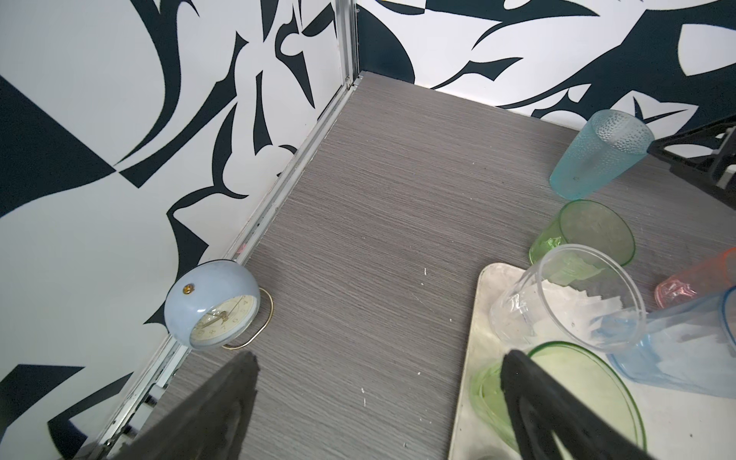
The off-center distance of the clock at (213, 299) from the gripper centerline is 16 cm to the left.
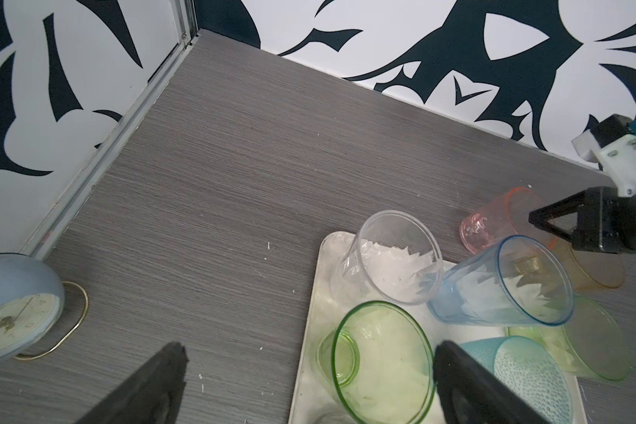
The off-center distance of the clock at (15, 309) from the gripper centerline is 25 cm to the left.
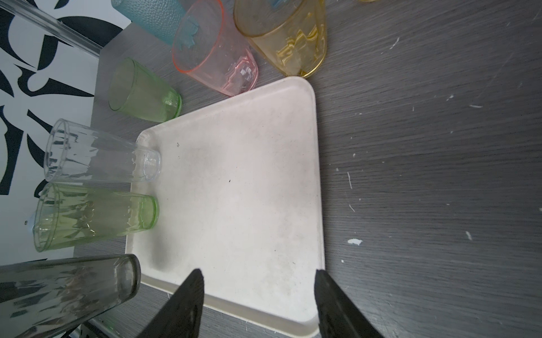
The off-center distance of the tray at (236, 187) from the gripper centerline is 4 cm to the left.
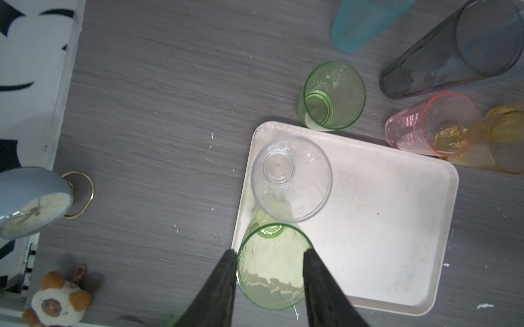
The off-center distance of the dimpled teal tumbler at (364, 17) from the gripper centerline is 13 cm to the right.
